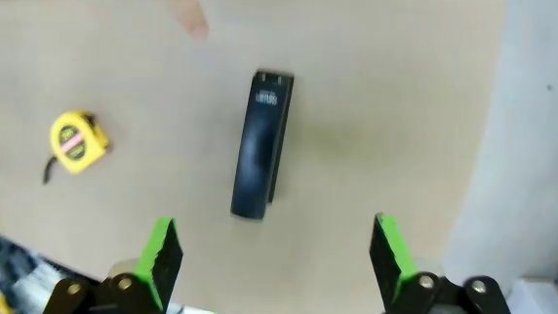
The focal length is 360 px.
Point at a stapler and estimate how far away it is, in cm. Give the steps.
Location: (260, 145)
Edge pixels: (248, 218), (274, 71)
Span in the image = sqrt((274 - 248)**2 + (218 - 71)**2) = 149 px
Physical span ~ 11.8 cm
Depth = focal length * physical span / span in the image = 360 * 11.8 / 149 = 28.5 cm
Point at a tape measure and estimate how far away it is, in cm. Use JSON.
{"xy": [79, 141], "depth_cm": 31.9}
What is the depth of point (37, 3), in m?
0.312
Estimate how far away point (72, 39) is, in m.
0.317
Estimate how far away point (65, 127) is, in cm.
31.8
